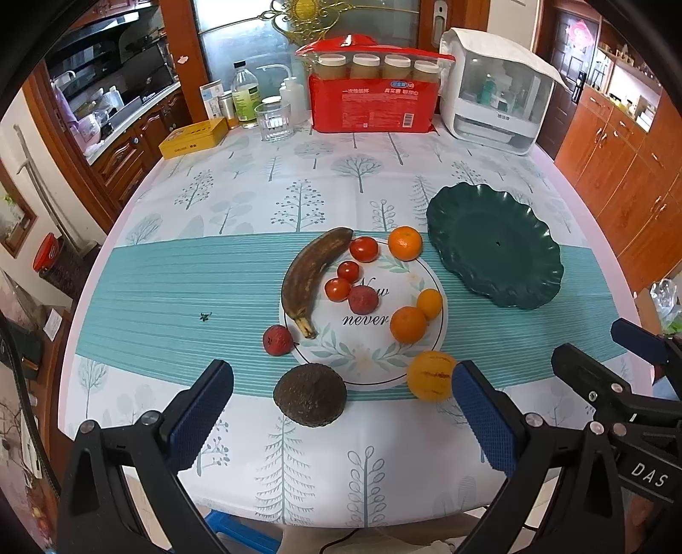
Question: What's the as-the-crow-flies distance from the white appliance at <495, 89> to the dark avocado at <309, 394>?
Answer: Roughly 68.8cm

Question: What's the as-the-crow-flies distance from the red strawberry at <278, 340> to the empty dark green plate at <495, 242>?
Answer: Roughly 33.4cm

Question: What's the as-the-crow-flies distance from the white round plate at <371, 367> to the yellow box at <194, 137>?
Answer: Roughly 65.5cm

